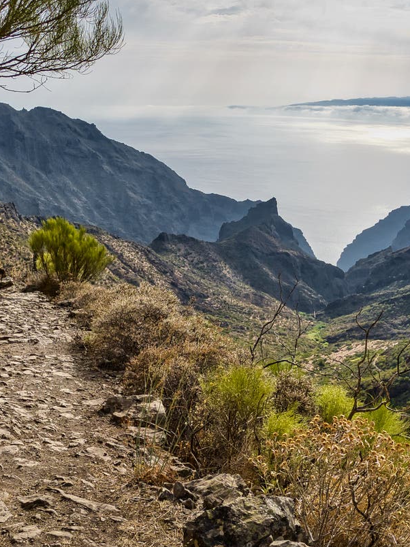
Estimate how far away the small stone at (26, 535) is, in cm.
359.1
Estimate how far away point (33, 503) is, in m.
4.051
